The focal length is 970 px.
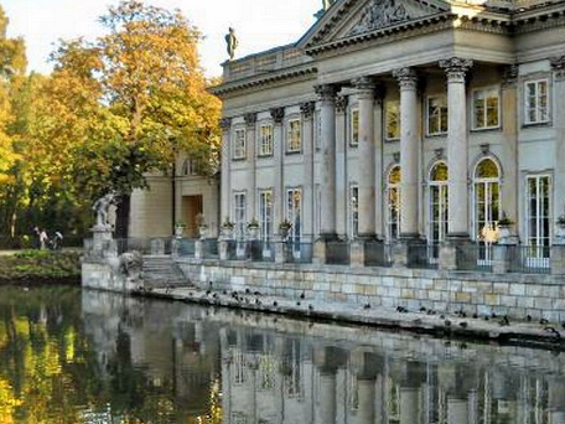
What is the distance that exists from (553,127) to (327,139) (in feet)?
26.6

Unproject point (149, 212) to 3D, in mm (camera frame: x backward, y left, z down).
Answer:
(-52201, 7112, 31)

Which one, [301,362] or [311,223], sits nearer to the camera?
[301,362]

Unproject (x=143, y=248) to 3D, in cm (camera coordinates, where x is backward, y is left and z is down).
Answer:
(-4430, 631, 166)

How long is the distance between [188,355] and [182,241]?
19387 millimetres

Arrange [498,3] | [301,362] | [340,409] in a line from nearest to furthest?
1. [340,409]
2. [301,362]
3. [498,3]

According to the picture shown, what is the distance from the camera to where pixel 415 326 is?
23.9 m

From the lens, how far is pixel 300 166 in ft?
127

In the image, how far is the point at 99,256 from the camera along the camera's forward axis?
4243cm

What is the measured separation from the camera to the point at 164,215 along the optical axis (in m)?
52.7

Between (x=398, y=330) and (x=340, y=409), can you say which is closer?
(x=340, y=409)

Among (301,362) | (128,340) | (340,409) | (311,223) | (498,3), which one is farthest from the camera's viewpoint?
(311,223)

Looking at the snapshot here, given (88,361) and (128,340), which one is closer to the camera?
(88,361)

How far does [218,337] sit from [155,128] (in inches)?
880

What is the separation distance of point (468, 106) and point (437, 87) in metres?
1.51

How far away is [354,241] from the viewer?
29649 millimetres

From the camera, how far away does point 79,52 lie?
146ft

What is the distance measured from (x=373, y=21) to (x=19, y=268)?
24060 mm

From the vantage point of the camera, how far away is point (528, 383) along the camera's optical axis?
51.4 feet

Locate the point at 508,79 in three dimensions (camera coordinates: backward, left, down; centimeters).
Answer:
(-2836, -667, -389)

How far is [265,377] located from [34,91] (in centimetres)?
4875

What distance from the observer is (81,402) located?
49.1 feet

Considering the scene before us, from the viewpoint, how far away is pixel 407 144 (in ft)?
93.9
